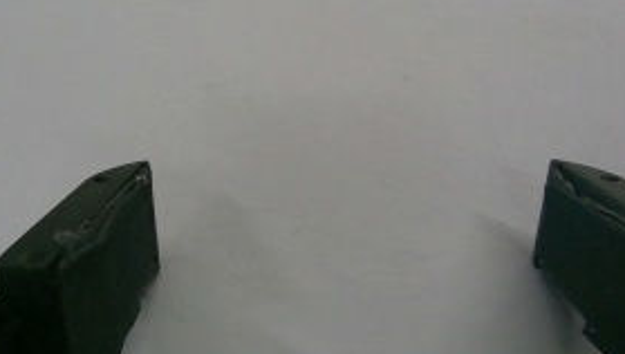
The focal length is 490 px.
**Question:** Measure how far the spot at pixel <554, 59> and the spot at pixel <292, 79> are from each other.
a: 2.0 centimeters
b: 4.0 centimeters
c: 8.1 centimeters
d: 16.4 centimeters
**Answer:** c

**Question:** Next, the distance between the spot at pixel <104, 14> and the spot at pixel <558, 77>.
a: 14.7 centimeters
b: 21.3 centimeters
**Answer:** a

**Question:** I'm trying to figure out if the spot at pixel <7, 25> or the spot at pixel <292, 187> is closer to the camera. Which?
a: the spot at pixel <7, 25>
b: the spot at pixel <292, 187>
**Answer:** b

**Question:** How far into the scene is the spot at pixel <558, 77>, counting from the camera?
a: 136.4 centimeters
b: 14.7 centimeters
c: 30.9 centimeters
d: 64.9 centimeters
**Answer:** b

